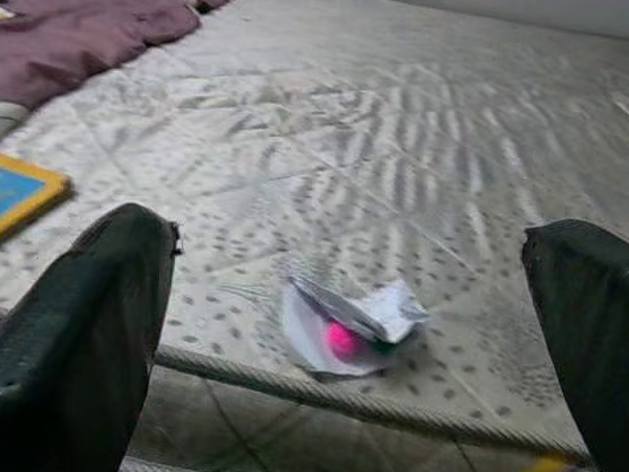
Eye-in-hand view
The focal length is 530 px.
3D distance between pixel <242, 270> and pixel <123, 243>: 12.4 inches
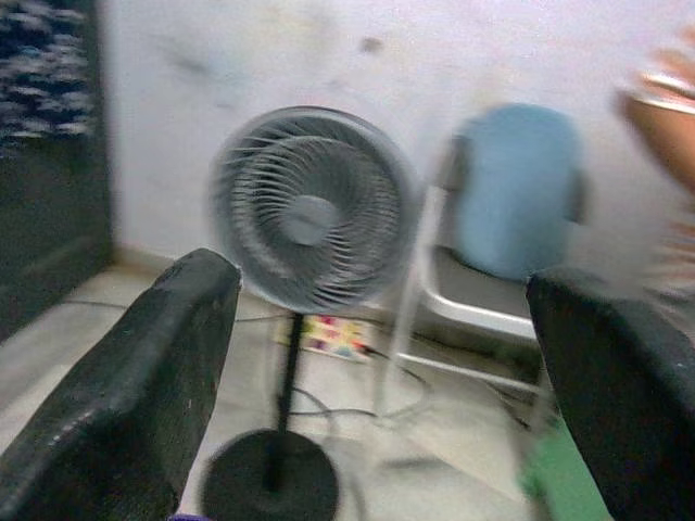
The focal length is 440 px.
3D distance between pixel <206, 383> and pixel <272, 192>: 19.1 inches
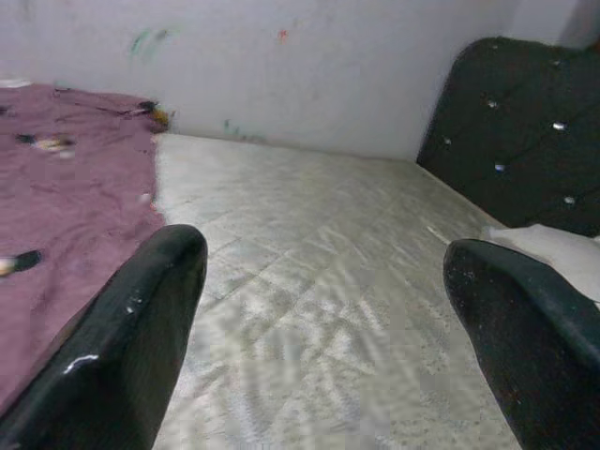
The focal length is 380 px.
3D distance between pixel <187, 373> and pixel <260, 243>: 14.0 inches
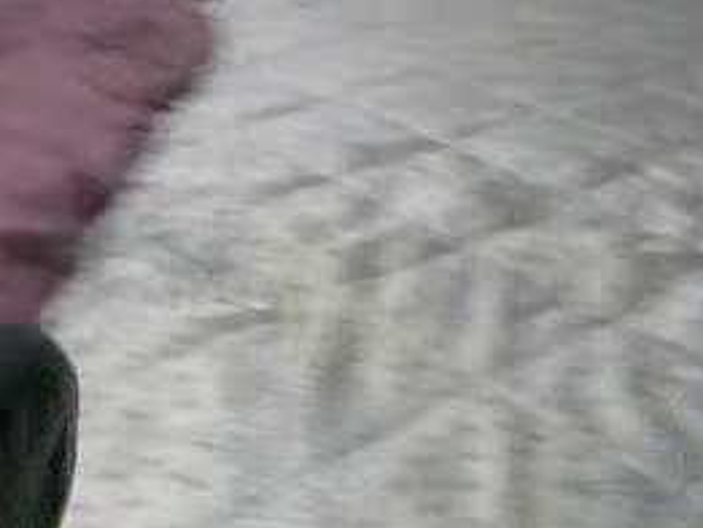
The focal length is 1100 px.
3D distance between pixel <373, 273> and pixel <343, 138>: 6.5 inches
